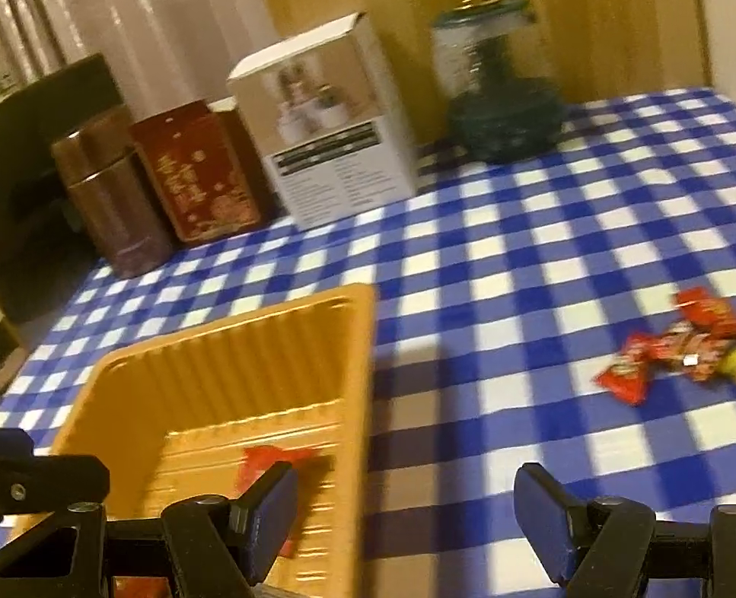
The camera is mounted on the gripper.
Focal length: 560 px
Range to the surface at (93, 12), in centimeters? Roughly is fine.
About 135 cm
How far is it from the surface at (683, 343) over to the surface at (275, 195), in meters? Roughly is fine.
About 0.53 m
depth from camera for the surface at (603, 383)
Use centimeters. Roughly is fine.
About 29 cm
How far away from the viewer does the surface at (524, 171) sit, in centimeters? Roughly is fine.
About 54 cm
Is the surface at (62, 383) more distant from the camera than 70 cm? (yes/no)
No
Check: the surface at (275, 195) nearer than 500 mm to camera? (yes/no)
No
